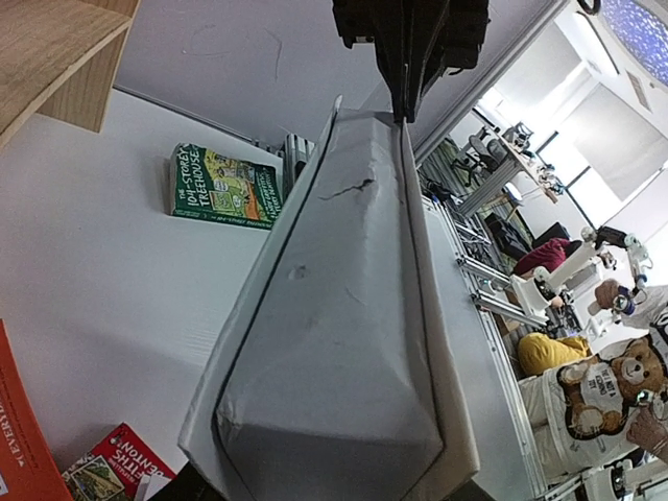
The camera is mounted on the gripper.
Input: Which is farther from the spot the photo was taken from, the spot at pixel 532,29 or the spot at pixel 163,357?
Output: spot at pixel 532,29
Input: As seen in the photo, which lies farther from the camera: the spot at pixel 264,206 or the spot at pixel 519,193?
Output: spot at pixel 519,193
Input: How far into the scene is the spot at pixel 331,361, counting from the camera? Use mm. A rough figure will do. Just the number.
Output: 67
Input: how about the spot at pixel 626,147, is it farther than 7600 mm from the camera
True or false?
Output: False.
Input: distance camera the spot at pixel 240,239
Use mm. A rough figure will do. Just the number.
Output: 554
